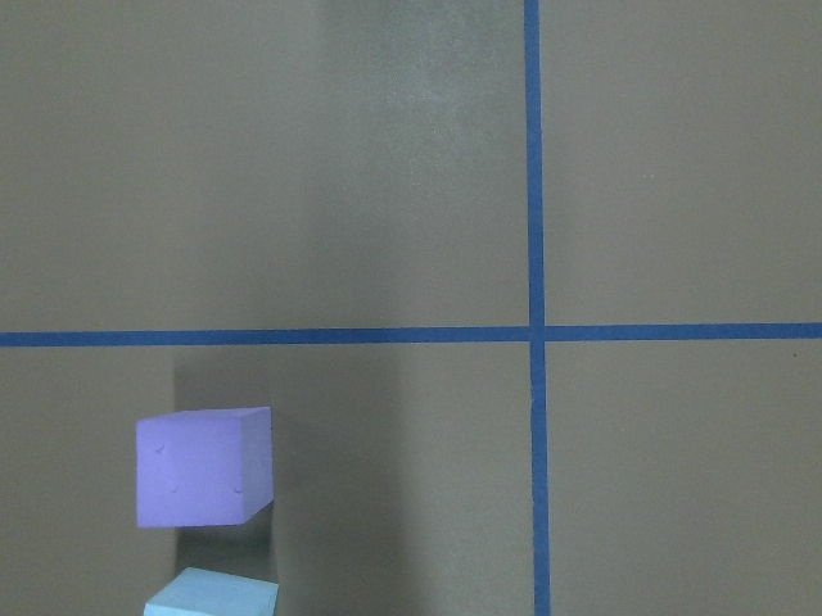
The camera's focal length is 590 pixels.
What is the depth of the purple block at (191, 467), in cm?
35.4
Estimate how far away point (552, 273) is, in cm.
39.1
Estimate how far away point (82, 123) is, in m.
0.415
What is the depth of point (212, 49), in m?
0.412
